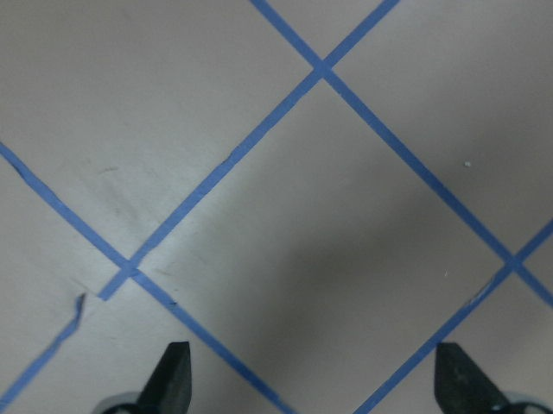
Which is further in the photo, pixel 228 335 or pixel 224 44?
pixel 228 335

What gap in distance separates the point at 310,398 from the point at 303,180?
0.653 ft

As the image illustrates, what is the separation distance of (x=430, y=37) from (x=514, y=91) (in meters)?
0.087

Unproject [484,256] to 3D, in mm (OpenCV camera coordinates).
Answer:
(183, 43, 356)

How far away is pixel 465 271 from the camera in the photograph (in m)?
0.357

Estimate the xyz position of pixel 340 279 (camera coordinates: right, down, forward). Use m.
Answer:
(0.055, 0.063, 0.356)

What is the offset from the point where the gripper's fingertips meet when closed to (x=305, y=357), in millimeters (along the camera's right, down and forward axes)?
(12, 77, 201)

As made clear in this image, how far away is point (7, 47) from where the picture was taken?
33.4cm

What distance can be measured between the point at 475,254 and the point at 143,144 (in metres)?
0.306

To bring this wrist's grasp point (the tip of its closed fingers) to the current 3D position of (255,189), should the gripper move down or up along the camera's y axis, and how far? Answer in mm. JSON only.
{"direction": "up", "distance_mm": 74}

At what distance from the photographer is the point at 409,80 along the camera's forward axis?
0.342 meters

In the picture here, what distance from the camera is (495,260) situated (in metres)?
0.356

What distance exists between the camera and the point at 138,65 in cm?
33.7

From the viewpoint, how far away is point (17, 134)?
1.119ft

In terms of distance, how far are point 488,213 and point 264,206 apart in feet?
0.647

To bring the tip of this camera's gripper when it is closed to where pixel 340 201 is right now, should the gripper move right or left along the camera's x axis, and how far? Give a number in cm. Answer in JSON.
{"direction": "right", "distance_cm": 4.2}

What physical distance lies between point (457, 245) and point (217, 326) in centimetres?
22.5

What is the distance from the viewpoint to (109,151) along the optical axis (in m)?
0.344

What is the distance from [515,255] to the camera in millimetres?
356

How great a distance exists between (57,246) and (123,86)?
0.494ft

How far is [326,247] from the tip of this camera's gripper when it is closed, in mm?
197

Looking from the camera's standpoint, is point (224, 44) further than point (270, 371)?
No

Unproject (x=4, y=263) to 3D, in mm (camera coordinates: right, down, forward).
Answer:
(-241, 48, 351)

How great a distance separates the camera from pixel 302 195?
0.349 metres
